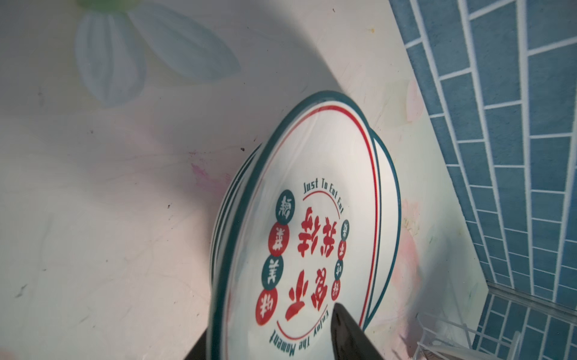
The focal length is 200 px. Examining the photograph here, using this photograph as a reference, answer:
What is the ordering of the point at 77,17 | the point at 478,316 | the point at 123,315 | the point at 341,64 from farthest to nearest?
the point at 478,316
the point at 341,64
the point at 123,315
the point at 77,17

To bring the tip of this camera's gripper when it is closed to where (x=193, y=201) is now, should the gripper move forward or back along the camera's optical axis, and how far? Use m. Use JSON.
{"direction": "forward", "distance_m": 0.044}

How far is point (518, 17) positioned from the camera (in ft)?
0.683

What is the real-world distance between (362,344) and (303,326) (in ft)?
0.301

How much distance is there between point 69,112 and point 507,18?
383 millimetres

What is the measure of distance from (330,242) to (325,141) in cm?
7.9

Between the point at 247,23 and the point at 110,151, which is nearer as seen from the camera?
the point at 110,151

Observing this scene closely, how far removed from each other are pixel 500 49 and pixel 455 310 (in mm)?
532

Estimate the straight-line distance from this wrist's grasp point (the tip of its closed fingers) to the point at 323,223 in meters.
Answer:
0.083

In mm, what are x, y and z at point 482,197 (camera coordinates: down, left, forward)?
(2, -425, 424)

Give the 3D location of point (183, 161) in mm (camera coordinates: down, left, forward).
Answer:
(-22, 64, 132)

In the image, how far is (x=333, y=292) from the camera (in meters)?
0.181

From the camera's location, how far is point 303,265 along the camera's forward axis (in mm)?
145

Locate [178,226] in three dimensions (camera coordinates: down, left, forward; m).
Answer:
(0.019, 0.068, 0.134)

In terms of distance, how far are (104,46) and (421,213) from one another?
40.7cm

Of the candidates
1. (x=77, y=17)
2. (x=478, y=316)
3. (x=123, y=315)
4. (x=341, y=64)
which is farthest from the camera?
(x=478, y=316)

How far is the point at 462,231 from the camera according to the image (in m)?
0.455

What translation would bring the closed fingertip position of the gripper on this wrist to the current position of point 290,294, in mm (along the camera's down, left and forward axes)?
(10, -7, 40)

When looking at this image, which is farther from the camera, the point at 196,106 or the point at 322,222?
the point at 322,222

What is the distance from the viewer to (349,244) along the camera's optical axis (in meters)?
0.198

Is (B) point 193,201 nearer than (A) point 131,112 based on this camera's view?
No

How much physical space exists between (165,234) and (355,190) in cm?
16.1

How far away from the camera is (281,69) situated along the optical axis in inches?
6.44

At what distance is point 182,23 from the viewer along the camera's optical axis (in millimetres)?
124

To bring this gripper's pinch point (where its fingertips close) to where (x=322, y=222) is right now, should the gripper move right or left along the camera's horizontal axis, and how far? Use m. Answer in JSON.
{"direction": "right", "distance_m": 0.034}

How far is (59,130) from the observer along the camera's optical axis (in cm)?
10.1

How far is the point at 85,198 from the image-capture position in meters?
0.108
